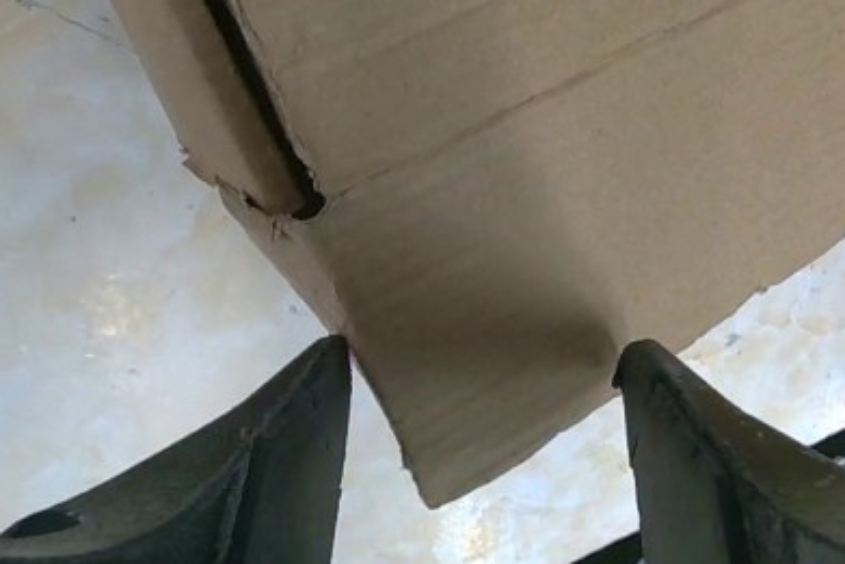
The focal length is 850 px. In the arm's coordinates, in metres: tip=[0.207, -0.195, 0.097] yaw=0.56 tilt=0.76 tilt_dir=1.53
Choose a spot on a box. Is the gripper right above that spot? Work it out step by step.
Box: at (547, 35)
Where the gripper would land: (498, 360)
Gap right in the picture ≈ 0.005 m
Gap up in the picture ≈ 0.055 m
Picture right, in the arm's axes = (cos(yaw), sin(yaw)) = (cos(0.56), sin(0.56)) = (0.847, 0.531)
Picture up, in the arm's axes = (-sin(yaw), cos(yaw)) = (-0.531, 0.847)
Move = gap right · picture right + gap up · picture up = 0.005 · (0.847, 0.531) + 0.055 · (-0.531, 0.847) = (-0.025, 0.049) m
New position = tip + move = (0.207, -0.195) + (-0.025, 0.049) = (0.182, -0.146) m
Length of the move = √((-0.025)² + 0.049²) = 0.055 m
Lined up (within 0.02 m)? 0.055 ≥ 0.02, so no
